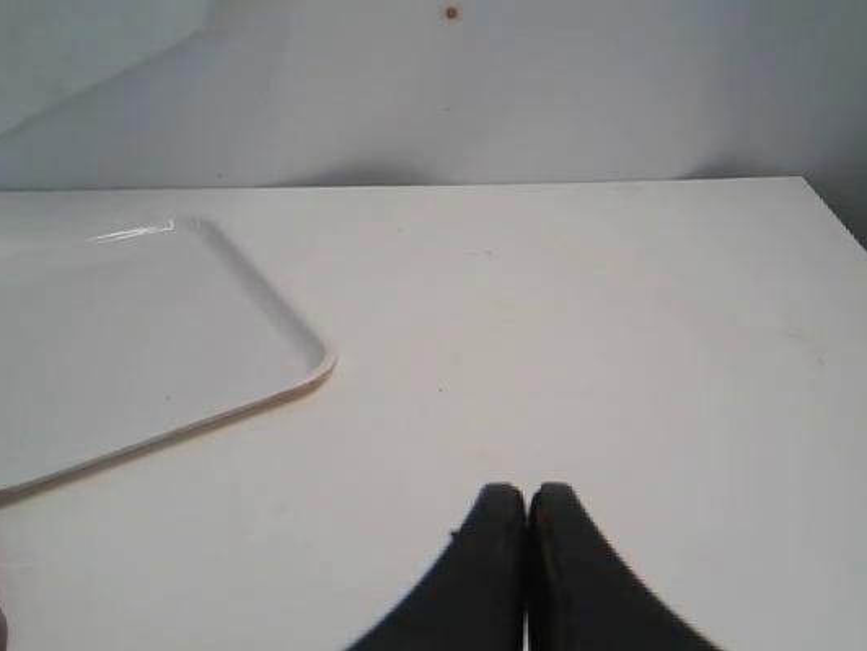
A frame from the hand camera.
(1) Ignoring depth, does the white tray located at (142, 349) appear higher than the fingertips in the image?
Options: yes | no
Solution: yes
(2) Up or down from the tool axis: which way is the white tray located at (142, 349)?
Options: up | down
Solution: down
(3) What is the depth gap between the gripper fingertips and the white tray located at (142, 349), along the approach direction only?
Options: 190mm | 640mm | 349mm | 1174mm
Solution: 349mm
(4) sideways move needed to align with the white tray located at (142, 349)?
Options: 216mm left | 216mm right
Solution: 216mm left
